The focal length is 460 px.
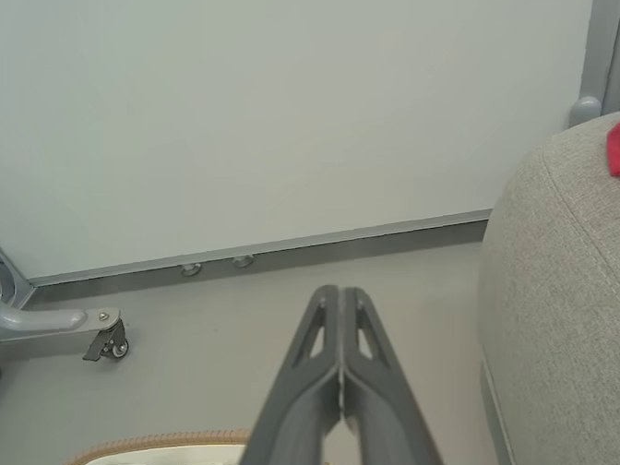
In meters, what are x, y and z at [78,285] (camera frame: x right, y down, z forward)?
(-0.470, 0.109, 0.925)

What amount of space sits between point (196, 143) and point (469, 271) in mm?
458

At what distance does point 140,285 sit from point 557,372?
0.78 meters

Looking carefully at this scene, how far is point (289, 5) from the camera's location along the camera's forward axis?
0.55 metres

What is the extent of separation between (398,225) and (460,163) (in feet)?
0.45

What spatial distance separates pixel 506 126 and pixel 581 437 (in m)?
0.49

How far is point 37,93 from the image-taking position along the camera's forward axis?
0.62 m

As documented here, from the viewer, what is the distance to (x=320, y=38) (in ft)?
1.86

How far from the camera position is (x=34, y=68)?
602mm

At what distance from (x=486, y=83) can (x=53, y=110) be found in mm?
585

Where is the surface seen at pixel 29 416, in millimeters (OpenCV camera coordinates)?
(-431, 284, 681)

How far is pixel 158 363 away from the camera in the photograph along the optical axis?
70.7cm

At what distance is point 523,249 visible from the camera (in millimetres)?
321

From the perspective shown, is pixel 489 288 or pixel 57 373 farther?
pixel 57 373

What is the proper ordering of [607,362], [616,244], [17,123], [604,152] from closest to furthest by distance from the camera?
[607,362], [616,244], [604,152], [17,123]

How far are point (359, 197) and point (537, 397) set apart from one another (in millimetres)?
456

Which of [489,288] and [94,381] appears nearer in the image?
[489,288]

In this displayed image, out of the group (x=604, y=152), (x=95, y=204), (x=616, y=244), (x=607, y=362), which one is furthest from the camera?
(x=95, y=204)

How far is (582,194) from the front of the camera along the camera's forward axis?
0.29 metres

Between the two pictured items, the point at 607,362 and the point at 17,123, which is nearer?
the point at 607,362

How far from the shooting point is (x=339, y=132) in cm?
63.9

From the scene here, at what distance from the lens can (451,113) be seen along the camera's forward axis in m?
0.61

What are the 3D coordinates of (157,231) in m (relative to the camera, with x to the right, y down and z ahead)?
(-0.252, -0.001, 0.756)
